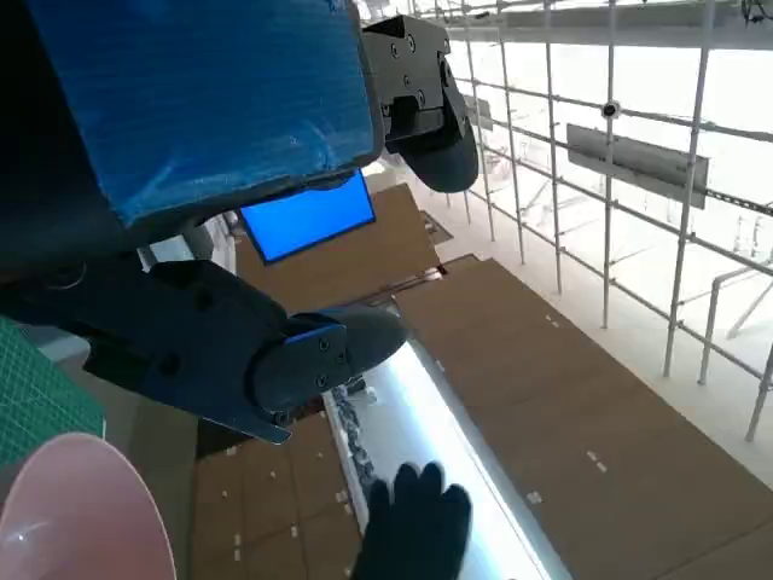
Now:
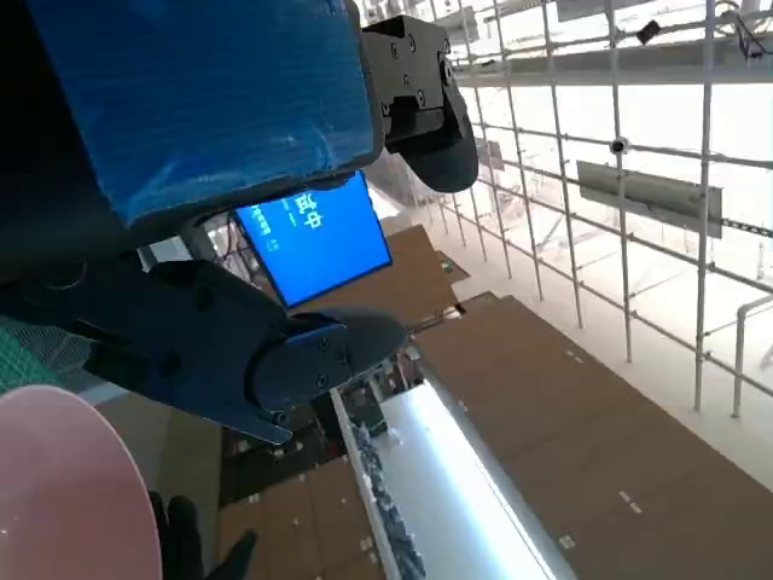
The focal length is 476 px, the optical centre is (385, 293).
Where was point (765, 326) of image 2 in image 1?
[737, 297]
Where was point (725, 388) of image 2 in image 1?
[694, 356]
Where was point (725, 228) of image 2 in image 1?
[708, 199]
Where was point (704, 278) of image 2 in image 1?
[684, 248]
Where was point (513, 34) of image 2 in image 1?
out of view
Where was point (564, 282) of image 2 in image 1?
[546, 247]
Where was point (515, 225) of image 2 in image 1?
[500, 187]
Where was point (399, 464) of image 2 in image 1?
[375, 421]
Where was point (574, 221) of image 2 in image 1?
[560, 186]
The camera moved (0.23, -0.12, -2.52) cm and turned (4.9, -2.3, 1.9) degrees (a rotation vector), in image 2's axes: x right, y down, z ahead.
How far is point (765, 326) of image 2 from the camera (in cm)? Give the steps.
Match in image 1: (737, 297)
Lens distortion: small
With the camera's turn undone = (737, 297) rotated by (-4.9, 2.3, -1.9) degrees = (769, 326)
Shift in x = 769 - 765 = 4 px, too small to triangulate
Estimated depth ≈ 270.0 cm
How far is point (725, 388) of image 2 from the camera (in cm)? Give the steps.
Match in image 1: (694, 356)
Lens distortion: small
With the camera's turn undone = (694, 356) rotated by (-4.9, 2.3, -1.9) degrees = (729, 389)
Shift in x = 729 - 725 = 4 px, too small to triangulate
Estimated depth ≈ 296.7 cm
